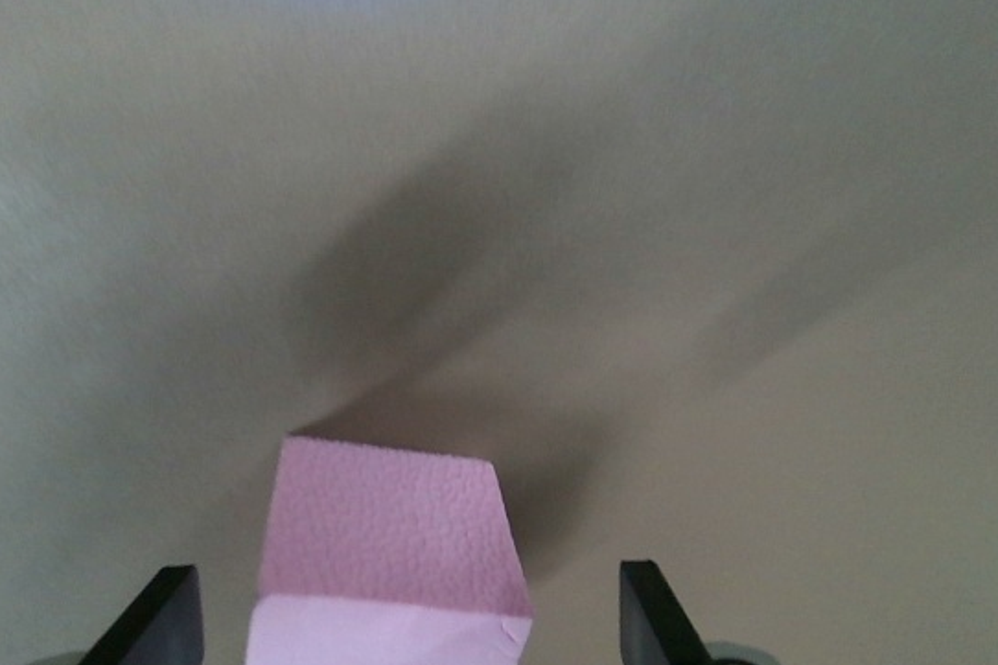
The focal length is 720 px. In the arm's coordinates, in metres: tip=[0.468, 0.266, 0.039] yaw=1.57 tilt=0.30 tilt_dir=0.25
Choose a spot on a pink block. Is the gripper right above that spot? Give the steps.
Pink block: at (391, 621)
Where the gripper would land: (412, 571)
Gap right in the image ≈ -0.005 m
Gap up in the image ≈ 0.007 m, ignoring height (the point only appears below the landing spot because of the viewpoint)
Image right, in the arm's axes = (cos(yaw), sin(yaw)) = (cos(1.57), sin(1.57)) = (0.001, 1.000)
Image up, in the arm's axes = (-sin(yaw), cos(yaw)) = (-1.000, 0.001)
Move = gap right × image right + gap up × image up = -0.005 × (0.001, 1.000) + 0.007 × (-1.000, 0.001) = (-0.007, -0.005) m
Goal = tip + move = (0.468, 0.266) + (-0.007, -0.005) = (0.461, 0.261) m
Length of the move = √((-0.007)² + (-0.005)²) = 0.009 m
Lined up (within 0.02 m)? 0.009 < 0.02, so yes
